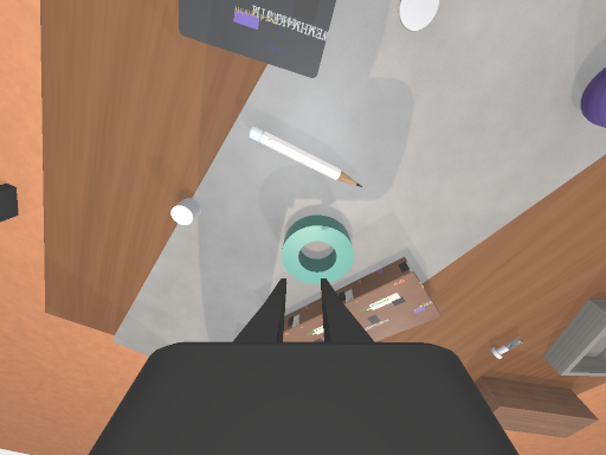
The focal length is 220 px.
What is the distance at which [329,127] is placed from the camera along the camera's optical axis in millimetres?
156

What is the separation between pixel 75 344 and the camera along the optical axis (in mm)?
1496

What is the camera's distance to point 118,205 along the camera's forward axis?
192mm

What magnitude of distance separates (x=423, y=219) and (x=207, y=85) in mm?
190

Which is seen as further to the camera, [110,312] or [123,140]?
[110,312]

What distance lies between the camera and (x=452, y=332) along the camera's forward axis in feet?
0.837

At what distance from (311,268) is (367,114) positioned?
127 millimetres

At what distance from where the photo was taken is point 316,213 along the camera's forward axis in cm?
18.9

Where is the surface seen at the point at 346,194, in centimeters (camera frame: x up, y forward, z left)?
(2.6, 18.0, -3.5)

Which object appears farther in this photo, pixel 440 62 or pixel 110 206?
pixel 110 206

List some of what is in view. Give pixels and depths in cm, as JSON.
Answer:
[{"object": "pencil", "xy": [300, 155], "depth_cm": 15.8}, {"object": "tray", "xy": [581, 341], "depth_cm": 23.1}, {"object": "coin", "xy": [417, 13], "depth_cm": 12.5}, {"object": "bolt", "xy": [505, 347], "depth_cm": 25.4}, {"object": "block", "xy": [535, 407], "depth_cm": 27.1}, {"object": "cap", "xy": [186, 211], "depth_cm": 17.5}]

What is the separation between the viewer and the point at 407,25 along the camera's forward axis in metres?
0.127

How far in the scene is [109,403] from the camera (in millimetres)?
1885

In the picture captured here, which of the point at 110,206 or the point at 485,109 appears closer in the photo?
the point at 485,109

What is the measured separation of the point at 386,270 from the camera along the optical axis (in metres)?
0.206

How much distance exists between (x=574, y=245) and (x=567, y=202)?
50 mm

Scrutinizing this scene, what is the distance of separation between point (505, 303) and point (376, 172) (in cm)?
20.5

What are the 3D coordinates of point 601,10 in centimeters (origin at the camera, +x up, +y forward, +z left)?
(12.0, 12.3, -16.5)
